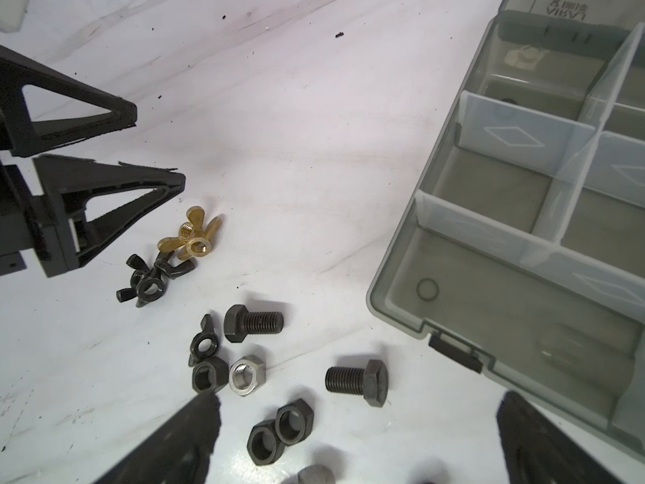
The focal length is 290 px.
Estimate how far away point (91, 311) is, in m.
0.28
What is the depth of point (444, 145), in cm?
18.2
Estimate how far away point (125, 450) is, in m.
0.24
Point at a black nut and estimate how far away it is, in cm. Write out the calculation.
Position in the image: (211, 374)
Opposite edges: (192, 375), (228, 373)
Apparent span = √((228 - 192)² + (375 - 373)²) = 36 px
Physical span ≈ 2.8 cm
Distance = focal length · physical span / apparent span = 290 · 2.8 / 36 = 22.6 cm
